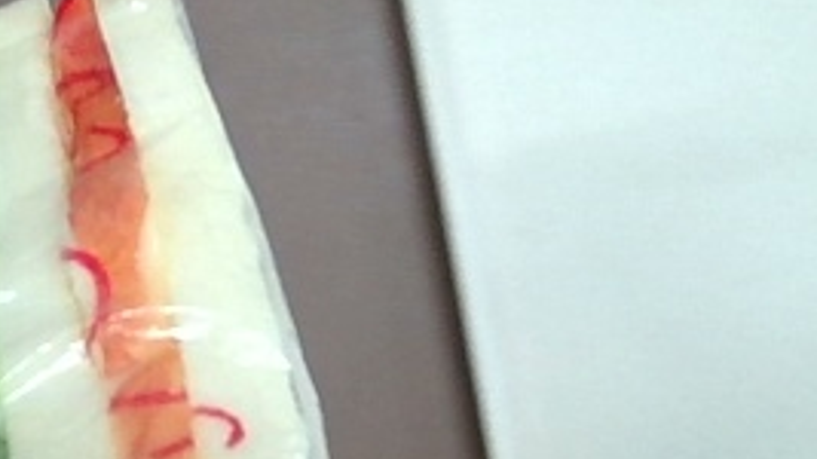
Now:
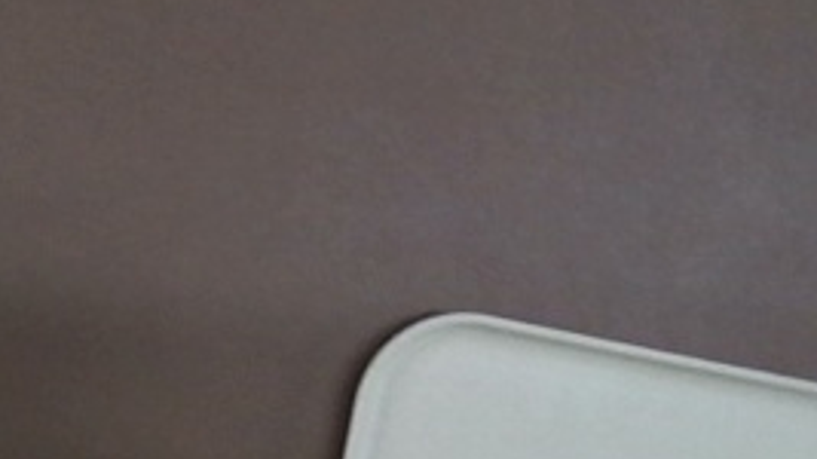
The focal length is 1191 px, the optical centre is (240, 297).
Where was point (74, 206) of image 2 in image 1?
out of view
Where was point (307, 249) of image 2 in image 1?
out of view
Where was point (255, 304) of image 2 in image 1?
out of view
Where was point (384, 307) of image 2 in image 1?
out of view
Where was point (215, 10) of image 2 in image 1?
out of view
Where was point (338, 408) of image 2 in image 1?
out of view
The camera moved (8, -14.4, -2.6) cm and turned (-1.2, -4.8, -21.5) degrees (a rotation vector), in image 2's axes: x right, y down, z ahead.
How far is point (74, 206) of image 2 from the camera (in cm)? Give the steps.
Same point in image 1: out of view, so can't triangulate
Depth ≈ 37.9 cm
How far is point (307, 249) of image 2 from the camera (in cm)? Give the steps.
Same point in image 1: out of view, so can't triangulate
Depth ≈ 37.7 cm
